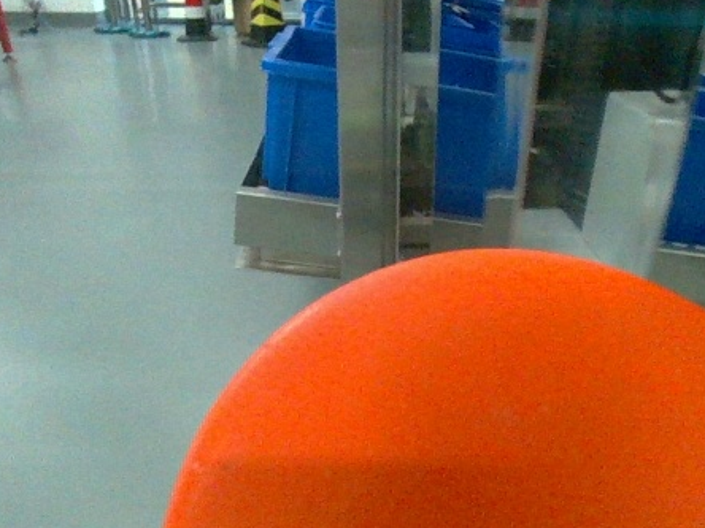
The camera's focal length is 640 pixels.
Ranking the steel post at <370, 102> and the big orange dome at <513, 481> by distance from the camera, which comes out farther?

The steel post.

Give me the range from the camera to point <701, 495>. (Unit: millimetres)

59 millimetres.

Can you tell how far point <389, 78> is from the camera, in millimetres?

673 millimetres.

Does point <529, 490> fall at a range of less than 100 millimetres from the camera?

Yes.

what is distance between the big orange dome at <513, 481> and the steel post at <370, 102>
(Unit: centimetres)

65.1 centimetres.

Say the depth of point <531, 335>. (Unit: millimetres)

72 millimetres.

